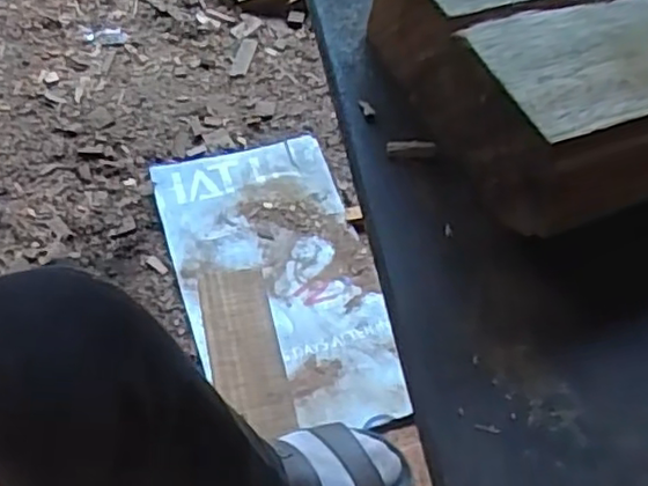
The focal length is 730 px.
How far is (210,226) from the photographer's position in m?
1.267

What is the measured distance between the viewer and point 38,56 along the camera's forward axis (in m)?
1.495

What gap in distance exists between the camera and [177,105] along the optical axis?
1436 millimetres

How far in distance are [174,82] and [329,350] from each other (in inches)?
26.29

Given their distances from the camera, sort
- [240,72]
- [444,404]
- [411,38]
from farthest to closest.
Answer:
[240,72] → [411,38] → [444,404]

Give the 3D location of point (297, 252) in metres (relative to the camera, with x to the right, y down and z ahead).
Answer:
(-0.049, 0.014, 1.270)

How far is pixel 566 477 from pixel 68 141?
51.83 inches

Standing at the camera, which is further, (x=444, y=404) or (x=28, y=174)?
(x=28, y=174)

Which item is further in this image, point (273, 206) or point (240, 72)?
point (240, 72)

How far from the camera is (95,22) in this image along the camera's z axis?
1.576 meters

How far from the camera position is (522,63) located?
21.1cm

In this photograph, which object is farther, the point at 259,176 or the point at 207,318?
the point at 259,176

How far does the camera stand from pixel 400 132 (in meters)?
0.241

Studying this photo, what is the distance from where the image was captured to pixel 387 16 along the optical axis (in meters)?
0.253

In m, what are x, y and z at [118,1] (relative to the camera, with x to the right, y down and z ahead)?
(-0.482, -0.566, 1.615)

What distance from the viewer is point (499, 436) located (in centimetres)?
18.9

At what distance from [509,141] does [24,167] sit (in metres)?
1.263

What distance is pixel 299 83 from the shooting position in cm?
150.3

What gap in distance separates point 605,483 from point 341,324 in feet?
3.325

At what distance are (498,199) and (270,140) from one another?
1.205 metres

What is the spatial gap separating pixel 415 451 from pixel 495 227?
0.897 m

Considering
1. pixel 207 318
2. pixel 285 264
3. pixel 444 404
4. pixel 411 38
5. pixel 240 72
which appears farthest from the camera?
pixel 240 72

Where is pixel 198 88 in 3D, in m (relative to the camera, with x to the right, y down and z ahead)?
(-0.265, -0.325, 1.479)
